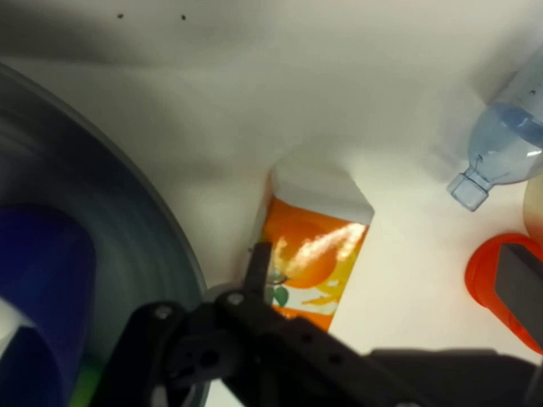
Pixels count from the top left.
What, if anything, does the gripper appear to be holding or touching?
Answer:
It appears to be touching the juice carton.
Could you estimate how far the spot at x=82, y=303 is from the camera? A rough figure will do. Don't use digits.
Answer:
One hundred forty-eight millimetres.
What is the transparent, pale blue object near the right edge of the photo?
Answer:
A plastic bottle.
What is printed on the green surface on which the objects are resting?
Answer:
The surface is not green but whitish, and it appears plain apart from a couple of small dark specks.
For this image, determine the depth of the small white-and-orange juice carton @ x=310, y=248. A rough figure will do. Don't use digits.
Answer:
One hundred fifty-seven millimetres.
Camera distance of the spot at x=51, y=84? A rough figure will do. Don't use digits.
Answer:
One hundred seventy-four millimetres.
